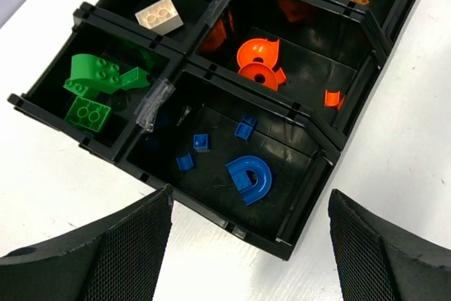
Need to know: does aligning with the green brick located at (88, 114) require a leftward move of the jaws? (Y/N) -> Y
tcp to the blue lego located at (252, 192) along the approach axis, how far
Use inches. Use a full sentence. -> The blue lego located at (252, 192) lies ahead of the gripper tips, along the gripper axis, by 4.2 in.
how far do I still have to push forward to be even with the green brick located at (88, 114)
Use inches. Use a full sentence. -> Ignoring sideways offset, the green brick located at (88, 114) is ahead of the fingertips along the gripper's pointing direction by 7.3 in.
